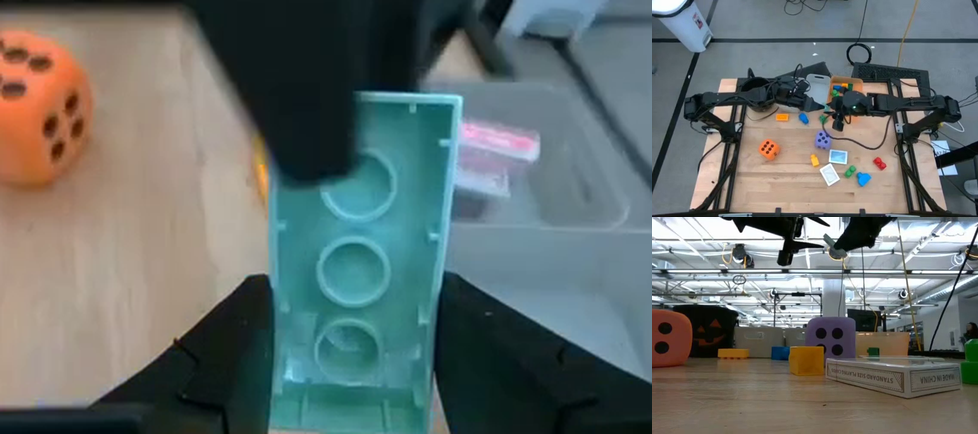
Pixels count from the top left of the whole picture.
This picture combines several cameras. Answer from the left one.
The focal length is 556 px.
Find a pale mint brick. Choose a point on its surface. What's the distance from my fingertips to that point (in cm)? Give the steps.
Where the fingertips would meet: pixel (348, 296), depth: about 10.9 cm
Pale mint brick: pixel (358, 276), depth: about 10.0 cm
Ahead = object depth - fingertip depth = 10.0 - 10.9 = -0.9 cm
Right of the fingertips: about 0.1 cm
Down from the fingertips: about -0.5 cm
Distance = sqrt(ahead^2 + right^2 + down^2) = sqrt((-0.9)^2 + 0.1^2 + (-0.5)^2) = 1.0 cm
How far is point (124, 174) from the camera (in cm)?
43.0
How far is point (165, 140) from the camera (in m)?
0.456
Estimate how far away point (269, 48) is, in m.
0.076
